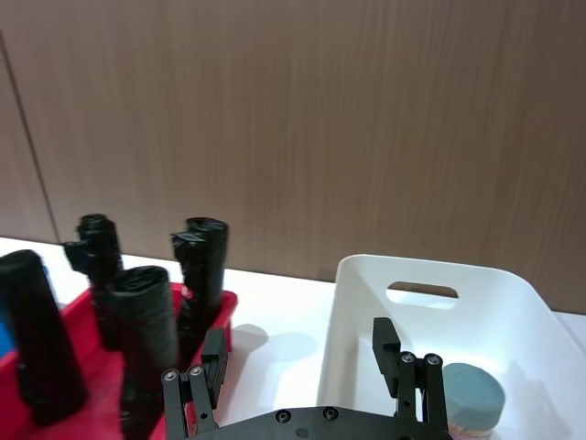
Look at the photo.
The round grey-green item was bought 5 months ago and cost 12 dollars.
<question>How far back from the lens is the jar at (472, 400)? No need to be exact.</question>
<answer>around 27 centimeters</answer>
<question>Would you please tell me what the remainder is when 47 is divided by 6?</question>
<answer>The remainder is 5, because 6 times 7 is 42.</answer>
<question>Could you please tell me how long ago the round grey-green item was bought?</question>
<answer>5 months ago</answer>
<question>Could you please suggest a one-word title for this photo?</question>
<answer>Bins</answer>
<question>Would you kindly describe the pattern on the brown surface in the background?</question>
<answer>It has a fine, vertical, wood-like grain.</answer>
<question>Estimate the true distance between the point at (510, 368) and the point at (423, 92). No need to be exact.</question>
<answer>around 32 centimeters</answer>
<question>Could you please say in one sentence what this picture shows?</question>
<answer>A black gripper is in front of a red bin holding black rolled items and a white bin holding a round grey-green-topped object, with a brown panel behind.</answer>
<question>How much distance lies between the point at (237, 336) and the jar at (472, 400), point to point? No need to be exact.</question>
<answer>around 28 centimeters</answer>
